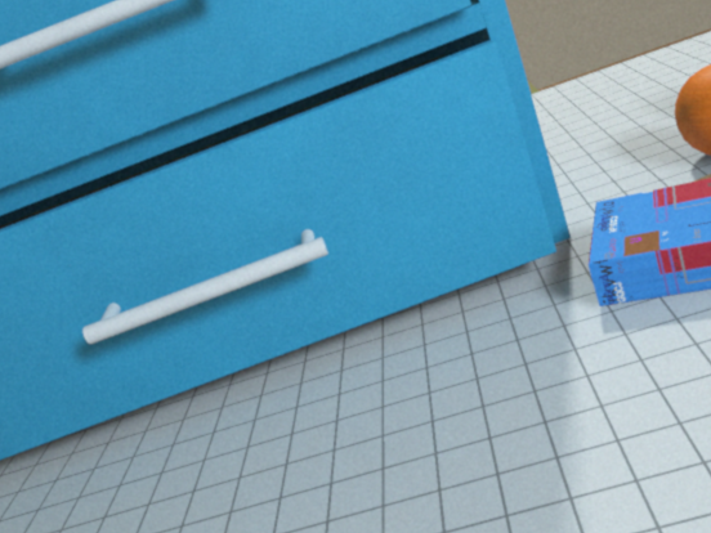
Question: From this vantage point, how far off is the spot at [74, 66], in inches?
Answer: 18.7

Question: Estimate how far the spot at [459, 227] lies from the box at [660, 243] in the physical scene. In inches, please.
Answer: 4.7

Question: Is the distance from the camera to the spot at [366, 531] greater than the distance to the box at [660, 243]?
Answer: no

